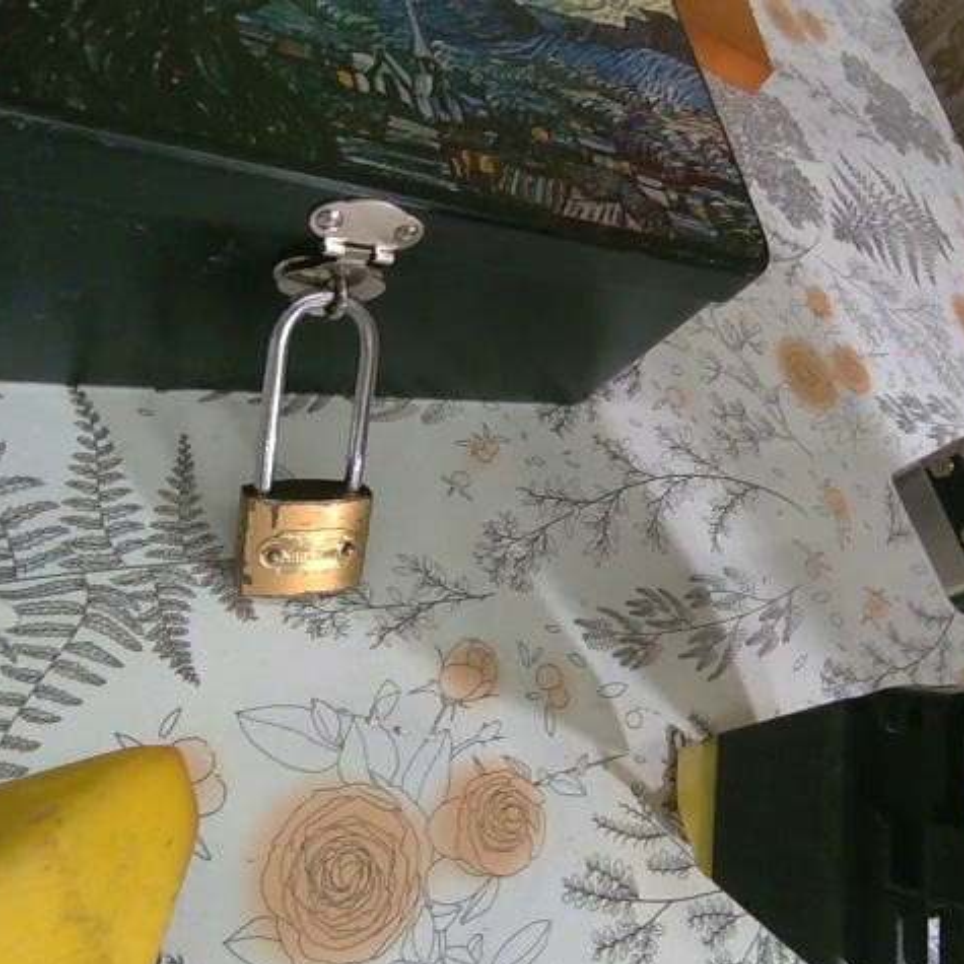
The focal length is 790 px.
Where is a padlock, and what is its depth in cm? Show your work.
Location: (305, 528)
Opposite edges: (300, 592), (320, 291)
Size in pixels = √((320 - 300)² + (592 - 291)²) = 302 px
Physical size ≈ 7.0 cm
Distance from the camera = focal length · physical size / size in pixels = 790 · 7.0 / 302 = 18.3 cm
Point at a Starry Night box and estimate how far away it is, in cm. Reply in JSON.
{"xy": [128, 157], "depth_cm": 12.5}
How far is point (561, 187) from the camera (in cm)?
18.0
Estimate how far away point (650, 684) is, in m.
0.251
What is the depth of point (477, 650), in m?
0.220
